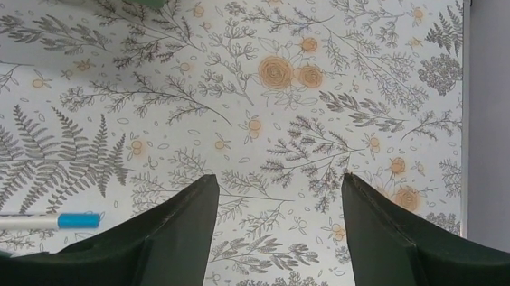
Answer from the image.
1. How far ahead along the tool axis is the floral table cover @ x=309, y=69 from the TCP?
[A] 23.8 centimeters
[B] 16.4 centimeters
[C] 50.1 centimeters
[D] 34.5 centimeters
[A] 23.8 centimeters
2. How far is it, along the gripper's heading, from the fingertips to the blue pen cap?
[A] 8.7 centimeters
[B] 5.5 centimeters
[B] 5.5 centimeters
3. What is the forward (approach-axis) distance from the jaw tips to the slim white blue-capped pen?
[A] 5.1 centimeters
[B] 1.7 centimeters
[C] 1.0 centimeters
[D] 3.0 centimeters
[A] 5.1 centimeters
4. Does the floral table cover appear on the left or right relative to the tool tip?
[A] left
[B] right
[B] right
